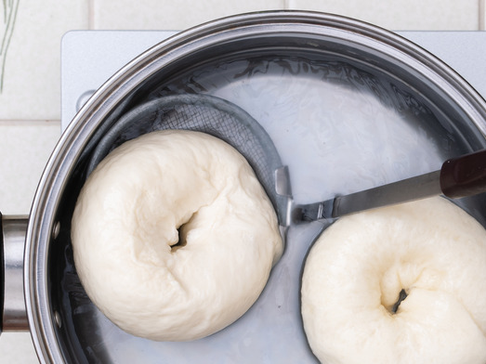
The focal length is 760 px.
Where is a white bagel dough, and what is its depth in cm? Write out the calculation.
Position in the image: (164, 254)
Endpoints: (166, 340), (179, 130)
Size in pixels = √((179 - 166)² + (340 - 130)²) = 210 px
Physical size ≈ 11.1 cm
Distance from the camera = focal length × physical size / size in pixels = 760 × 11.1 / 210 = 40.2 cm
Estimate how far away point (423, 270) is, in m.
0.435
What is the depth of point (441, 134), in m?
0.446
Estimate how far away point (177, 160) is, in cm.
40.3
